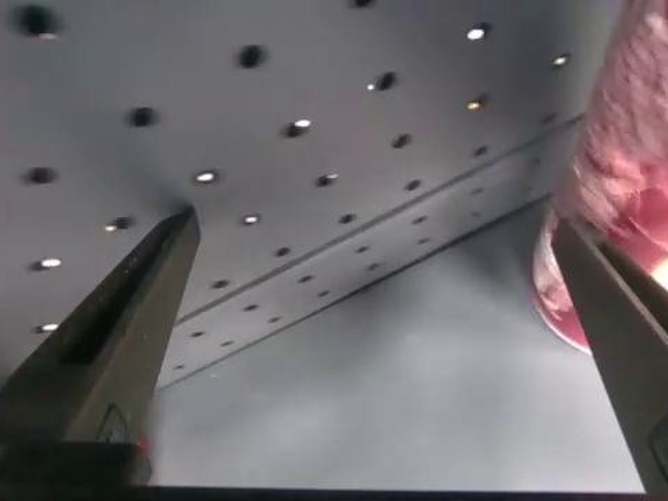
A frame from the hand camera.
Based on this photo, what's the distance between pixel (92,404) and pixel (315,253) in centimetres?
=> Around 10.7 centimeters.
Nearer to camera: pixel (305,39), or pixel (315,253)?
=> Pixel (305,39).
how far is it pixel (3,29) to pixel (305,39)
(Unit: centimetres)
=> Around 5.1 centimeters.
Please verify whether the lens is less than 30 centimeters from pixel (425,305).
=> Yes.
Which is at a greater distance from the camera, pixel (92,404) or pixel (525,164)?
=> Pixel (525,164).
Depth reading at pixel (3,29) in centimetres?
=> Around 7.1 centimeters.
How far does the camera sit from pixel (390,196) in centimetres?
=> Around 15.6 centimeters.
